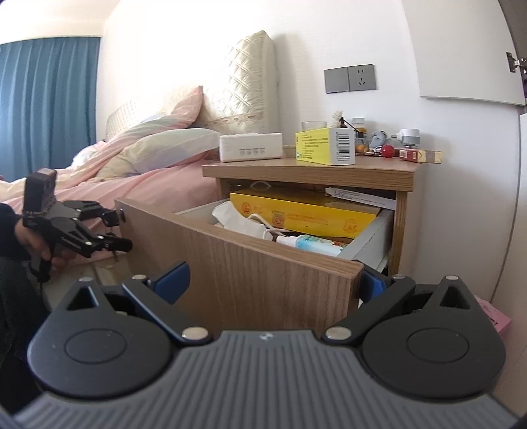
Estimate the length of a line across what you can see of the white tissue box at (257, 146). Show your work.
Physical size ≈ 13.9 cm
Opposite edges: (219, 149), (282, 145)
Apparent size = √((282 − 219)² + (149 − 145)²) = 63 px
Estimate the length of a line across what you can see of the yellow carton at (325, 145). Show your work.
Physical size ≈ 5.4 cm
Opposite edges: (325, 127), (325, 165)
Apparent size = 165 − 127 = 38 px
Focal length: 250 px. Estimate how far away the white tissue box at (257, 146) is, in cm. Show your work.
Depth = focal length × physical size / apparent size = 250 × 13.9 / 63 = 55.2 cm
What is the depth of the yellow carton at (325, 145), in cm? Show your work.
Depth = focal length × physical size / apparent size = 250 × 5.4 / 38 = 35.5 cm
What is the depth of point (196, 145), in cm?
65.0
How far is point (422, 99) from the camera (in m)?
0.568
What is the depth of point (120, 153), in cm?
59.5
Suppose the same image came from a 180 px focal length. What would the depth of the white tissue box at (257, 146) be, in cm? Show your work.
Depth = focal length × physical size / apparent size = 180 × 13.9 / 63 = 39.7 cm
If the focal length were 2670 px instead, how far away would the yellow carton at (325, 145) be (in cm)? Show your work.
Depth = focal length × physical size / apparent size = 2670 × 5.4 / 38 = 379.4 cm
